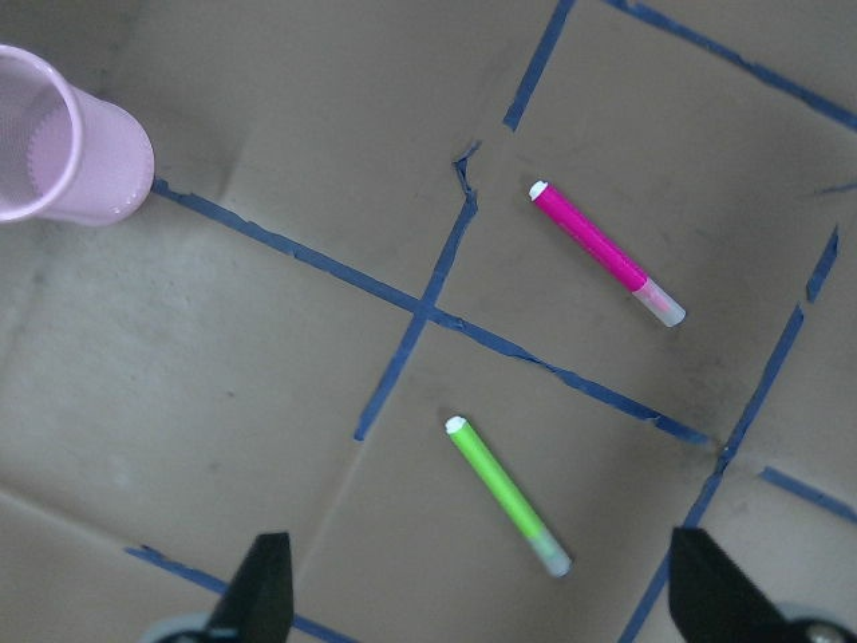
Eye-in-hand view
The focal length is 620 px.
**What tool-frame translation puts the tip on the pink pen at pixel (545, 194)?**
6.3 cm to the right, 11.8 cm up, 26.0 cm forward.

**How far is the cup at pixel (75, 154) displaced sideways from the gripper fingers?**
19.4 cm to the left.

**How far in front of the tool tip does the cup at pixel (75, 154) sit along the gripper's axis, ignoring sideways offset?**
16.8 cm.

